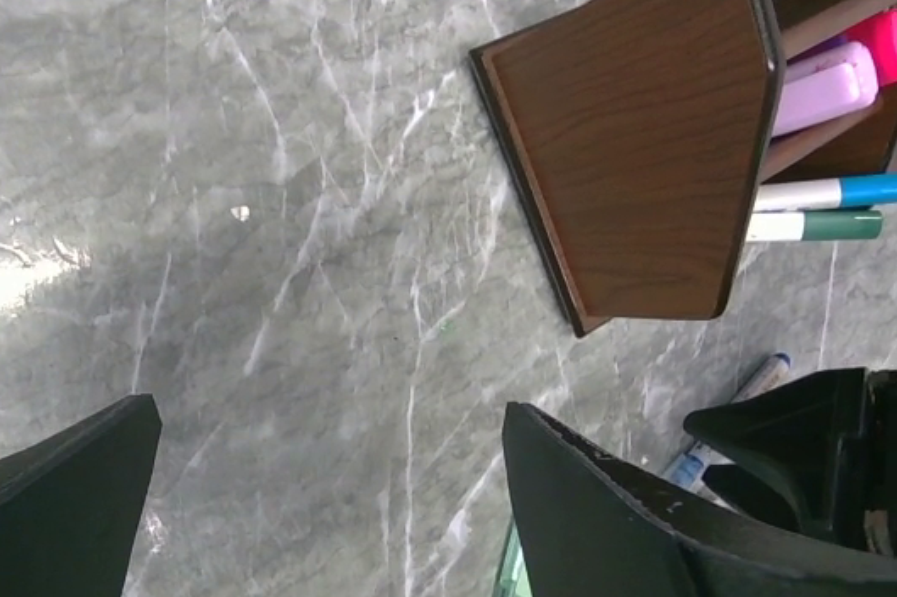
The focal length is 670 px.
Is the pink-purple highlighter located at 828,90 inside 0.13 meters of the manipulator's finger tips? nope
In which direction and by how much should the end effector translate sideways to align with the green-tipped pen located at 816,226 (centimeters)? Looks like 20.6 centimeters to the right.
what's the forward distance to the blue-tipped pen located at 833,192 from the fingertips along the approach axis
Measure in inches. About 5.7 inches.
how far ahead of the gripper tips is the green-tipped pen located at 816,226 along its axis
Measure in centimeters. Looks like 14.2 centimeters.
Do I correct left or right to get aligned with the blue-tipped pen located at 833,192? My answer: right.
